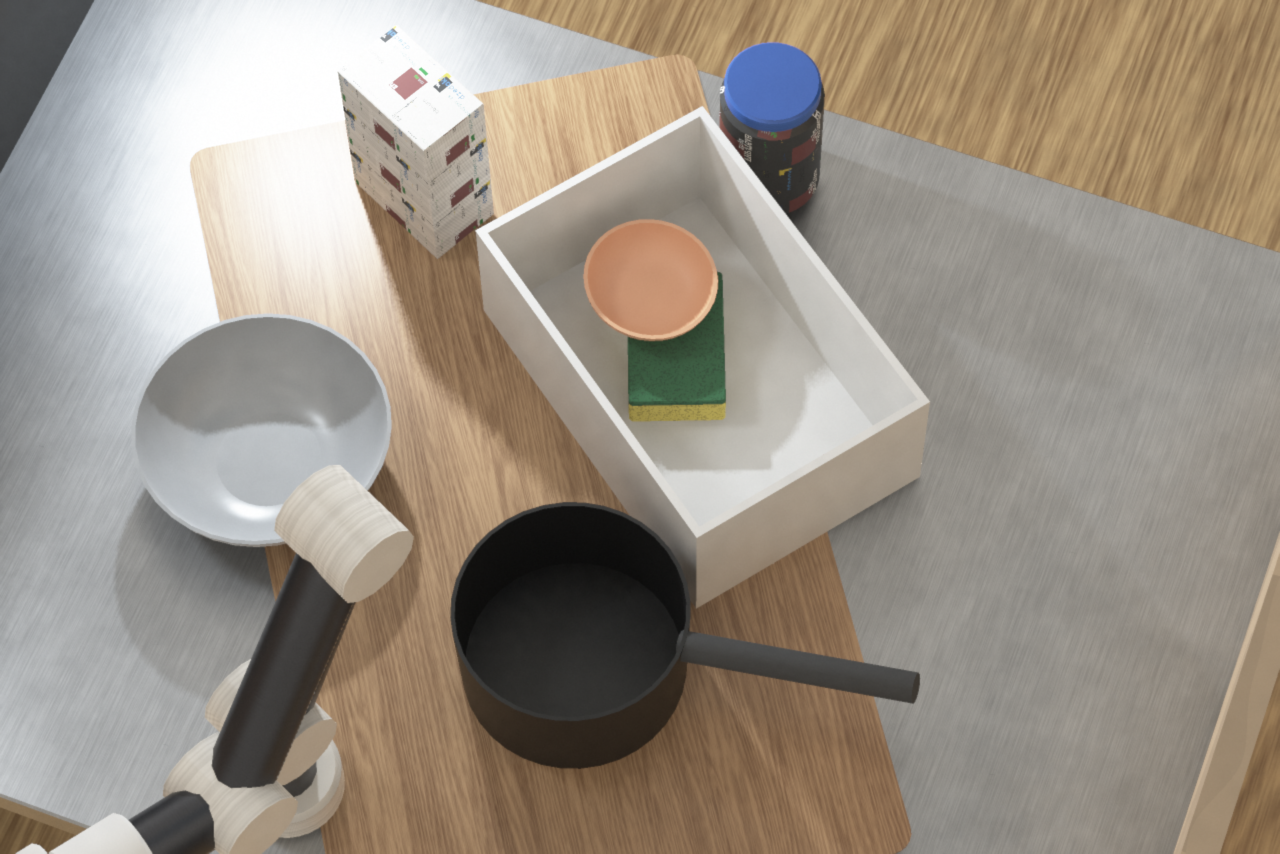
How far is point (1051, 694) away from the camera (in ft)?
8.336

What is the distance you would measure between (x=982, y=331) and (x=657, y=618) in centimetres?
34.8

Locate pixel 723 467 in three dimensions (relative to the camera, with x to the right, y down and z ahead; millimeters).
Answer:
(63, 30, 2624)

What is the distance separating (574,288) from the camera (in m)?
2.697

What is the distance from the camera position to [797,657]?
2.435 metres

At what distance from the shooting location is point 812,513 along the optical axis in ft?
8.387

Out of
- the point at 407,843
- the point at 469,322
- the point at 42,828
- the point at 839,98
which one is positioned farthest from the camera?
the point at 839,98

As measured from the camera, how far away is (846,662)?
2428 mm

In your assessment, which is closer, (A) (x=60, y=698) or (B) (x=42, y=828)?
(A) (x=60, y=698)

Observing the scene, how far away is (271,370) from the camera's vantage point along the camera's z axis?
2.650 m

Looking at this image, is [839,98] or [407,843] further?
[839,98]

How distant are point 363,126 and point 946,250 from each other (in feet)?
1.513

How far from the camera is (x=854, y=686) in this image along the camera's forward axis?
7.944ft

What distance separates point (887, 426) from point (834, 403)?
0.146 metres

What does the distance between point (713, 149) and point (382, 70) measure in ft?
0.840

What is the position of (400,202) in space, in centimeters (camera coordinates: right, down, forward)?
(-18.4, -17.3, 269.2)

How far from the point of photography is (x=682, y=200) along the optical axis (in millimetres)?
2722
